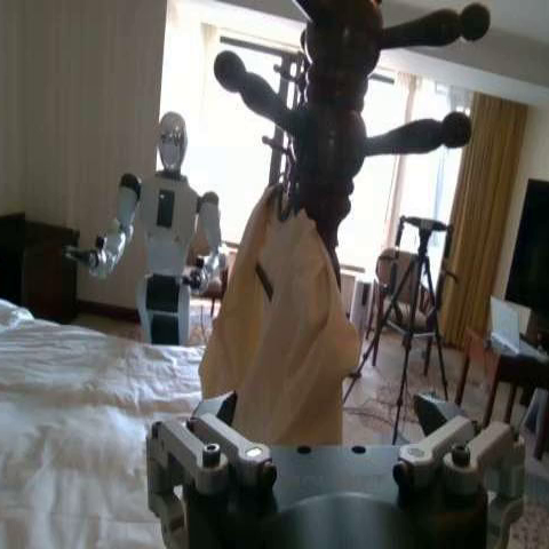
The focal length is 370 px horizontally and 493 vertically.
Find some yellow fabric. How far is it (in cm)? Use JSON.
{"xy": [491, 154], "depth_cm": 436.7}
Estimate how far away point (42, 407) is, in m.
1.217
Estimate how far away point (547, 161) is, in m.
3.933
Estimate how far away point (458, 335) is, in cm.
459.3
